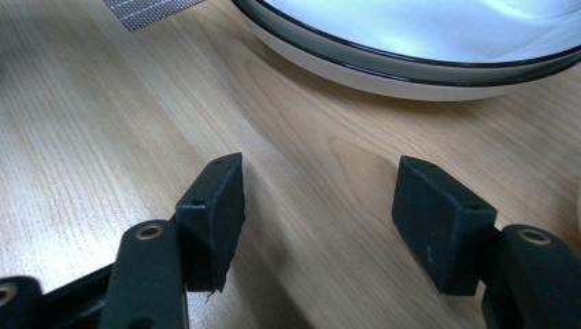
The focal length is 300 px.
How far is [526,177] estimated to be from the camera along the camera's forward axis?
117mm

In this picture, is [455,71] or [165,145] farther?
[165,145]

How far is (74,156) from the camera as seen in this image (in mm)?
118

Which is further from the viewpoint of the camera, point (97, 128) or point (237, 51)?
point (237, 51)

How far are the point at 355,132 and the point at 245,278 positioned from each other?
0.073 metres

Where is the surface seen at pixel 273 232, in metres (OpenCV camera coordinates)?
(-0.006, 0.024, 0.104)

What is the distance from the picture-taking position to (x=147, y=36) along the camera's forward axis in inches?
6.12

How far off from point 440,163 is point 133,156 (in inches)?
4.84

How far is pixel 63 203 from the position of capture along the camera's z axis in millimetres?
108

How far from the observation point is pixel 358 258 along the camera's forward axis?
0.100 metres

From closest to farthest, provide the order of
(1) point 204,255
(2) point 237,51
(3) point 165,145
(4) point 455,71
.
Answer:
(1) point 204,255 → (4) point 455,71 → (3) point 165,145 → (2) point 237,51

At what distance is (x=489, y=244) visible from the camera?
0.067 meters

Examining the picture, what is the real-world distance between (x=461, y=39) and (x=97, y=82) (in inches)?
6.90

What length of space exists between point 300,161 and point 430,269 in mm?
60

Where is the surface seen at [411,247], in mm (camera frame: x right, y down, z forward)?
(39, 27, 94)

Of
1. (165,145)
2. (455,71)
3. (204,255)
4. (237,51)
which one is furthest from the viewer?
(237,51)

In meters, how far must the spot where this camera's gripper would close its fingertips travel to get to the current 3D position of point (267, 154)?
0.022

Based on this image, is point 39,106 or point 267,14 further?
point 39,106

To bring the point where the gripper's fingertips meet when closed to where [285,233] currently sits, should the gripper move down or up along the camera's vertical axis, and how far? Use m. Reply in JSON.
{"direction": "down", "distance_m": 0.018}

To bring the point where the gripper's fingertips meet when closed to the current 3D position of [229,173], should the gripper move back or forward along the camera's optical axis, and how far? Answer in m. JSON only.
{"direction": "back", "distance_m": 0.033}

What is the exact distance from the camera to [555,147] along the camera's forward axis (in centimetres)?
12.5

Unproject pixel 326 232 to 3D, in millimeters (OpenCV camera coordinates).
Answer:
(13, 24, 104)

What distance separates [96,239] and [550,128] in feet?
0.617

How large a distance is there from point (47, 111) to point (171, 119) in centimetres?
5.5

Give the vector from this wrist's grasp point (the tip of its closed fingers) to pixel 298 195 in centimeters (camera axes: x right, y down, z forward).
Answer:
(-0.6, 0.5, -0.1)

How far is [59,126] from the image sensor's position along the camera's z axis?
12.5cm

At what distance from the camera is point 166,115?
129 millimetres
